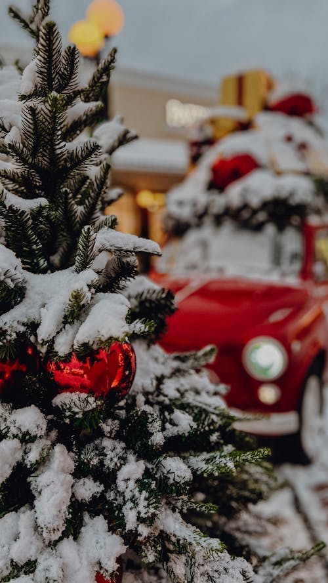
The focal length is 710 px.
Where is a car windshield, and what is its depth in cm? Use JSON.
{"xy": [235, 251], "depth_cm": 367.0}
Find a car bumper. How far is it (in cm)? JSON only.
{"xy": [267, 423], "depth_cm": 303.7}
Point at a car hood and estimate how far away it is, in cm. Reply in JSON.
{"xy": [229, 309], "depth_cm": 313.6}
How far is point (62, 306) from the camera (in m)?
1.561
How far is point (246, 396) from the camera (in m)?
3.025
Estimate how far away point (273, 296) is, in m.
3.239
